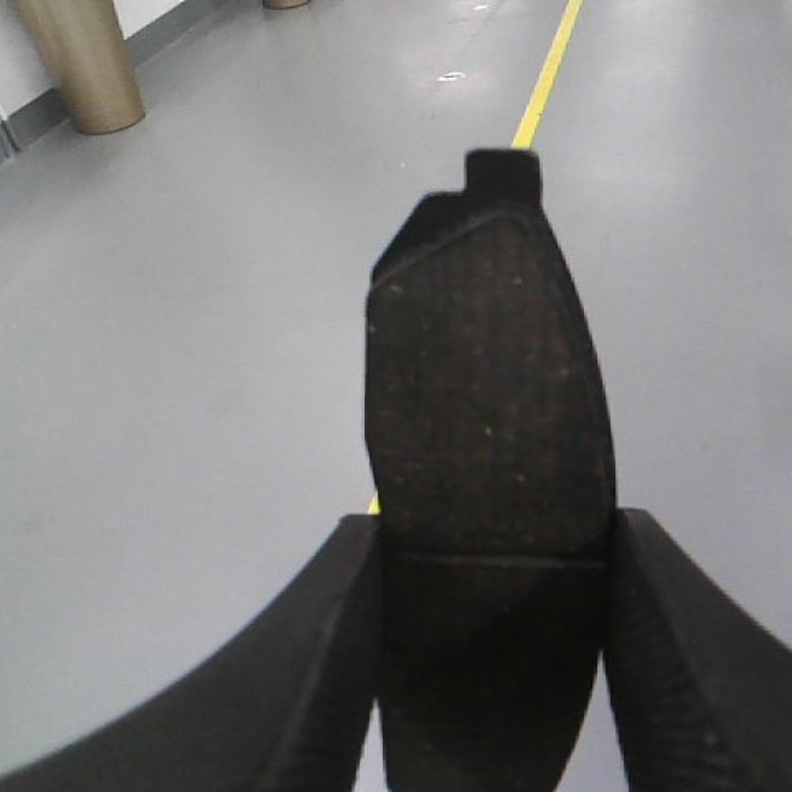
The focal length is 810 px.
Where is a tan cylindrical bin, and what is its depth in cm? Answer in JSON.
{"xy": [78, 65], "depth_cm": 270.7}
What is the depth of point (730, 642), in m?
0.090
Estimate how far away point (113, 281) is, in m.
2.111
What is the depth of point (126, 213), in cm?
239.0
